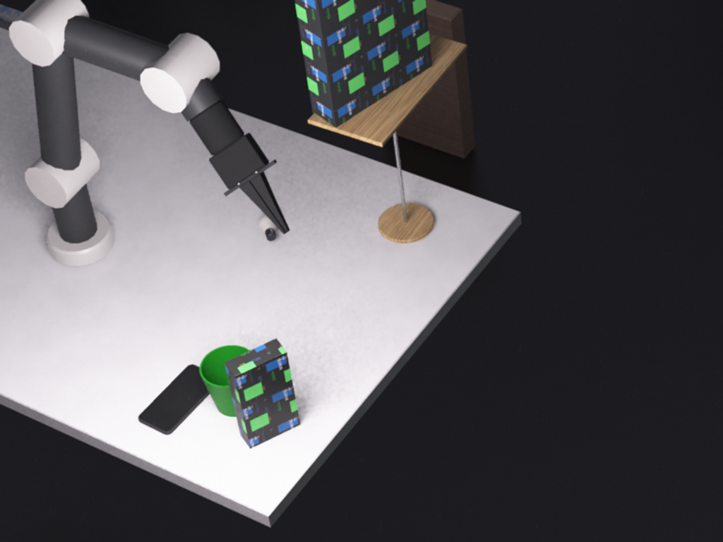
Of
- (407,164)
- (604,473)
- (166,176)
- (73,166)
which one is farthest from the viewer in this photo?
(407,164)

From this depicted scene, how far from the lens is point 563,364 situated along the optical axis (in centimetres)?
474.9

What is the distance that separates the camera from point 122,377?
3.603 meters

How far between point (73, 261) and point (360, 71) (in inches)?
25.87

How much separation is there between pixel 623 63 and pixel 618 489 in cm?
136.4

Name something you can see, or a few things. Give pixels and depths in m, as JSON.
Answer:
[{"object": "bulb", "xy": [267, 227], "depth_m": 3.786}]

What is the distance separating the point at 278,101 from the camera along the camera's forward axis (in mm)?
5486

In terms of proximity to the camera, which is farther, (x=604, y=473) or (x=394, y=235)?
(x=604, y=473)

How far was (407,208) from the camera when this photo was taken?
12.495 feet

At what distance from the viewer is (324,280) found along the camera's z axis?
371.4 cm

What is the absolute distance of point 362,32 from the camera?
3.431 m

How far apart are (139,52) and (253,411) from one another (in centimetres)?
58.5

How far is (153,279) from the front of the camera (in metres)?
3.761

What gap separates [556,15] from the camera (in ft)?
18.415

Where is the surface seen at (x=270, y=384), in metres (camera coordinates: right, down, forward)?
(-0.140, 0.175, 3.394)

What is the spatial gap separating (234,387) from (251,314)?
0.315 metres

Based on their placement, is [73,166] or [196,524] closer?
[73,166]

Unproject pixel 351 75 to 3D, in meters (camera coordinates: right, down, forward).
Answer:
(-0.016, -0.306, 3.463)
